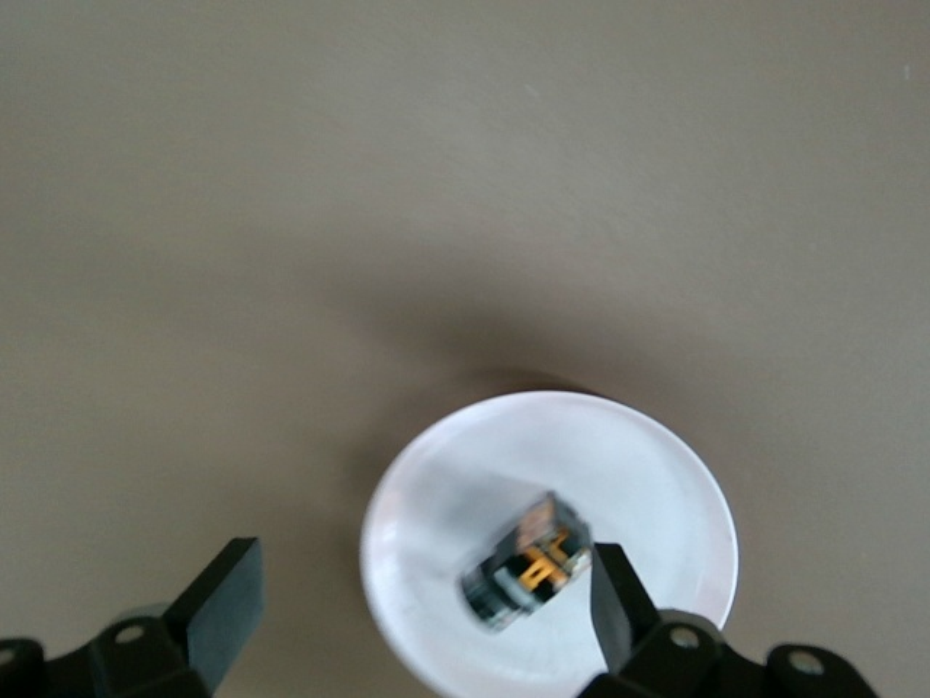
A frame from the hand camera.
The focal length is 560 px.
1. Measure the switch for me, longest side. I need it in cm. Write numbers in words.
Seven centimetres.
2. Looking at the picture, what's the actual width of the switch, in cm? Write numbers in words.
Four centimetres.
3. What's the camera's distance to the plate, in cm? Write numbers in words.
Twenty-eight centimetres.
